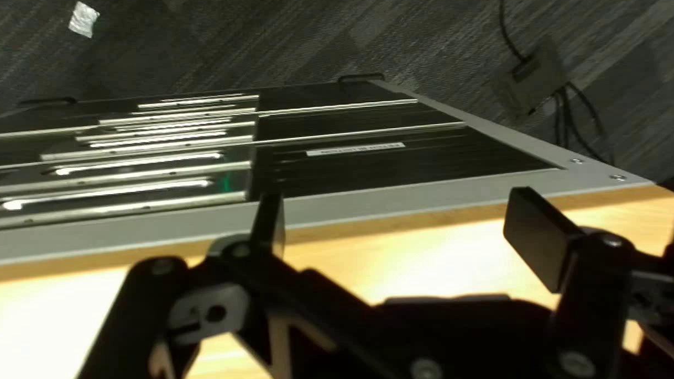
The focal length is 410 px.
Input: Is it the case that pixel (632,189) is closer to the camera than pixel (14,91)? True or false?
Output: true
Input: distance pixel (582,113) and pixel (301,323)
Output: Estimated: 137.6 cm.
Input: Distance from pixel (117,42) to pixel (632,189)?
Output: I'd say 110.7 cm.
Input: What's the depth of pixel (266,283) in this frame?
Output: Pixel (266,283) sits about 9.5 cm away.
